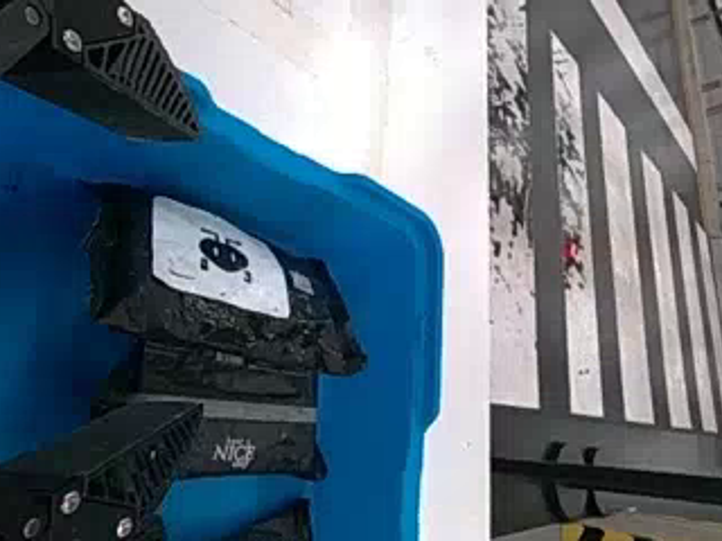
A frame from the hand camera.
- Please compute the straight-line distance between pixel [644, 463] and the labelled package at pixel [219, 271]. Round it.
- 131 in.
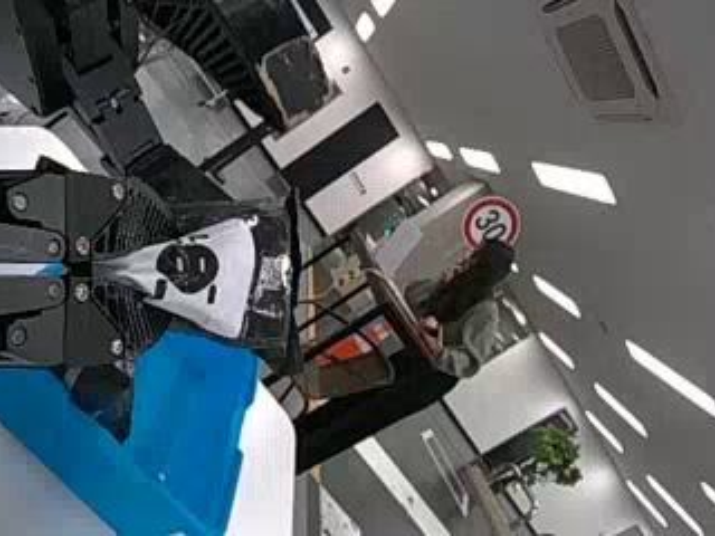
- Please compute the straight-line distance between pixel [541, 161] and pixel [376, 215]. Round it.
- 124 in.
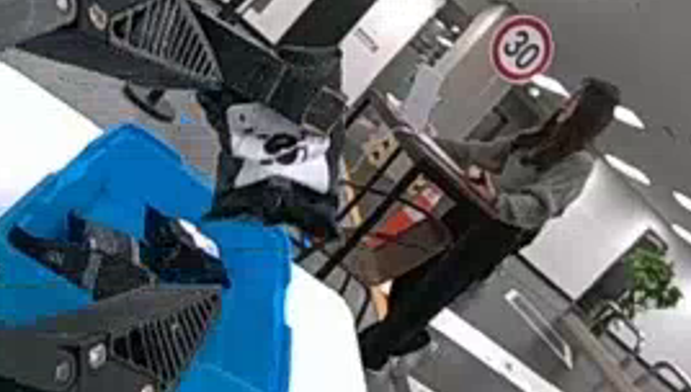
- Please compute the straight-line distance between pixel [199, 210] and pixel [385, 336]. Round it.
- 66 in.
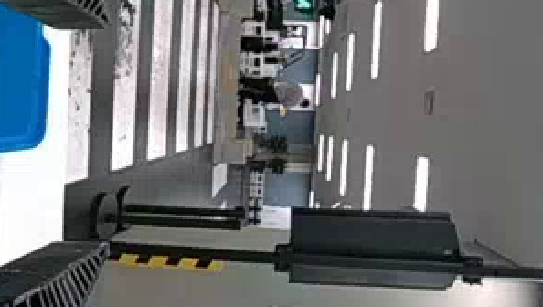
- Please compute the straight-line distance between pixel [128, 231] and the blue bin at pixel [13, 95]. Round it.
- 100 in.
